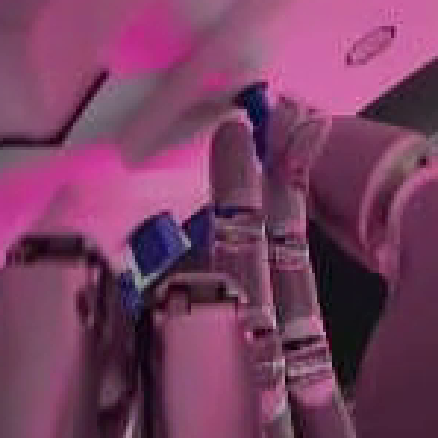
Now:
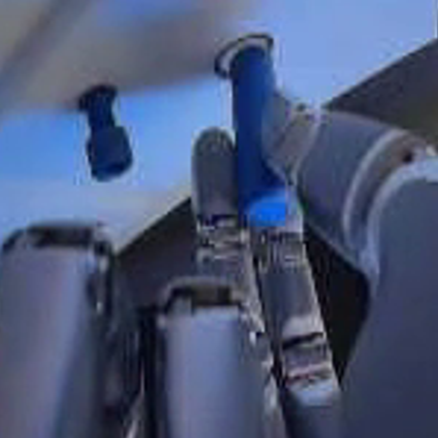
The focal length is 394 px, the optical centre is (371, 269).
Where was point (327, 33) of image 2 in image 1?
[429, 19]
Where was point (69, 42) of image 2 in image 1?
[235, 50]
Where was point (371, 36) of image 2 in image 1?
out of view
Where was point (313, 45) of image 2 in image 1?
[415, 30]
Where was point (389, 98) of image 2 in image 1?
out of view
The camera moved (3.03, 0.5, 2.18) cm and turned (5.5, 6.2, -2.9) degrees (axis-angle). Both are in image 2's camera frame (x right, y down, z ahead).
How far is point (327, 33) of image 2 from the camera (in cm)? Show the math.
In image 1: (429, 19)
Lens distortion: too large to triangulate
Estimated depth ≈ 15.3 cm
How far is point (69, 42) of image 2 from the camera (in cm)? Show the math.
In image 1: (235, 50)
Lens distortion: too large to triangulate
Estimated depth ≈ 7.5 cm
